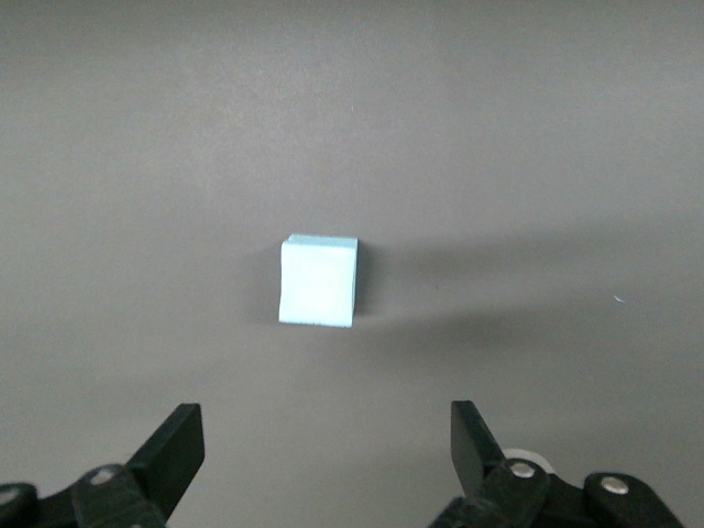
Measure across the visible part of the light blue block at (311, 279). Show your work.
Actual size: about 5.6 cm
Opposite edges: (282, 278), (355, 282)
Size in the image = sqrt((355 - 282)^2 + (282 - 278)^2) = 73 px
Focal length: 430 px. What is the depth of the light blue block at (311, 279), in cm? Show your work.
Depth = focal length * actual size / size in the image = 430 * 5.6 / 73 = 33.0 cm
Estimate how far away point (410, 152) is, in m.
0.36
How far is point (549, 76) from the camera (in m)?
0.34
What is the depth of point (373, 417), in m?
0.41
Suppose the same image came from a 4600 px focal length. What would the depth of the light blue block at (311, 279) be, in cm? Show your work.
Depth = focal length * actual size / size in the image = 4600 * 5.6 / 73 = 352.9 cm
